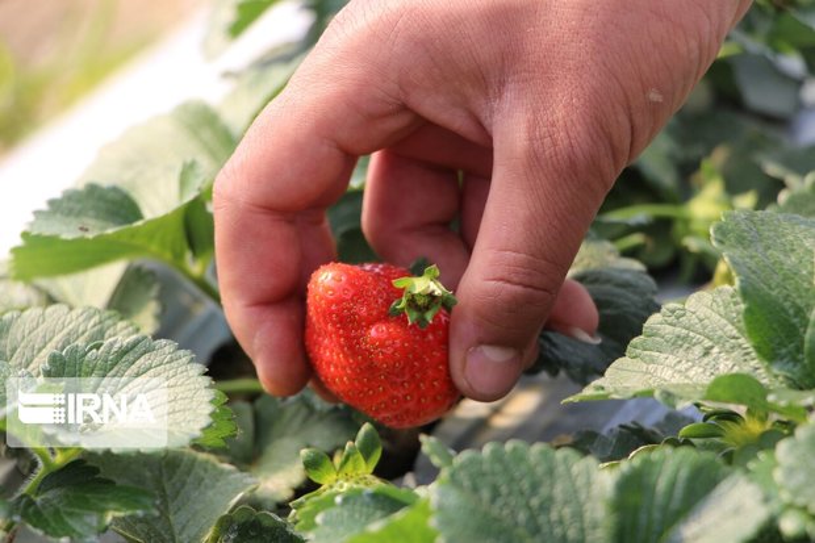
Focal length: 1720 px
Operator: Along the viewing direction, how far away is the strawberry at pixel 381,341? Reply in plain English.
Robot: 419 mm, roughly.
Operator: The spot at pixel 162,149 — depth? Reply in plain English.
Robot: About 576 mm from the camera.
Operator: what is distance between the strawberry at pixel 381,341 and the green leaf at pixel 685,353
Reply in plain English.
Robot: The distance is about 78 mm.
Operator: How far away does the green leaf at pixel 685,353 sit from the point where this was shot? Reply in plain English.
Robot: Estimated at 379 mm.
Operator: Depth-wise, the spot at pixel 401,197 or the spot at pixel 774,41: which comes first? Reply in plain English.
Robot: the spot at pixel 401,197
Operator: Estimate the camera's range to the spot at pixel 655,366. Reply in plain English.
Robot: Looks like 379 mm.
